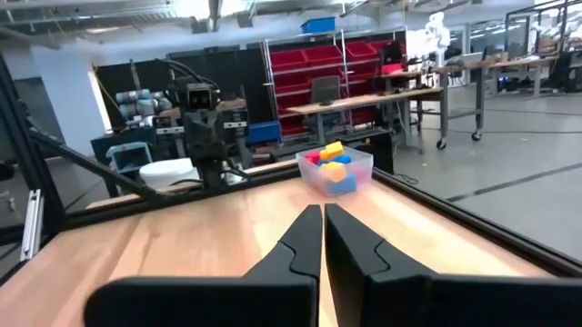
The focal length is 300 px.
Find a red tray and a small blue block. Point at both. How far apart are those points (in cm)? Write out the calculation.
Red tray: pixel (287, 60), depth ≈ 416.0 cm
Small blue block: pixel (340, 187), depth ≈ 62.9 cm
Gap in the image plane ≈ 153.4 cm
Depth gap = 416.0 - 62.9 = 353.1 cm
Total distance = sqrt(gap in the image plane^2 + depth gap^2) = sqrt(153.4^2 + 353.1^2) = 385.0 cm
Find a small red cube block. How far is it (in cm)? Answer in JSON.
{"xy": [312, 157], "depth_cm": 73.4}
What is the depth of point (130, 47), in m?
4.58
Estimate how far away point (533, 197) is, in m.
2.14
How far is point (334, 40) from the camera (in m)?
4.33
